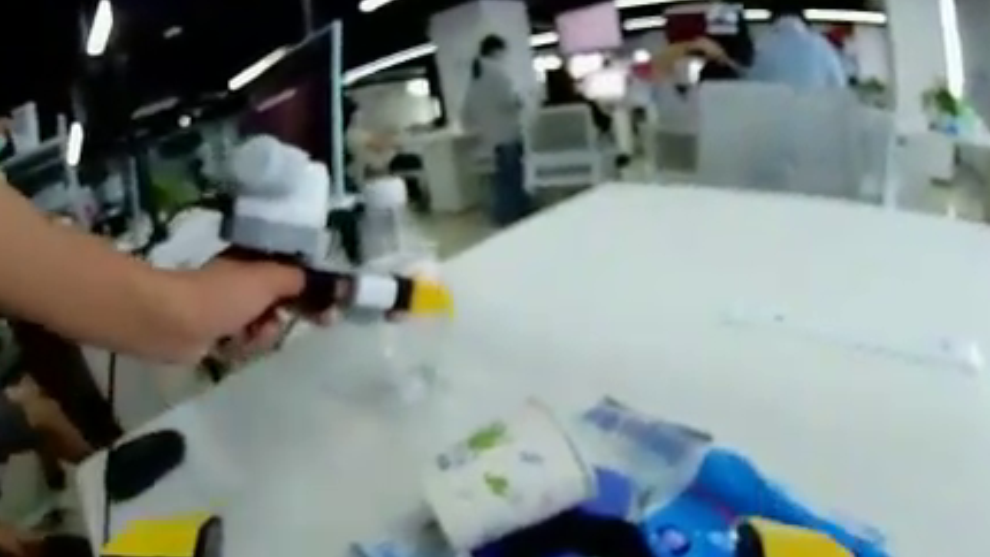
The cup appears at a camera distance of 24 cm.
The width of the cup is 8 cm.
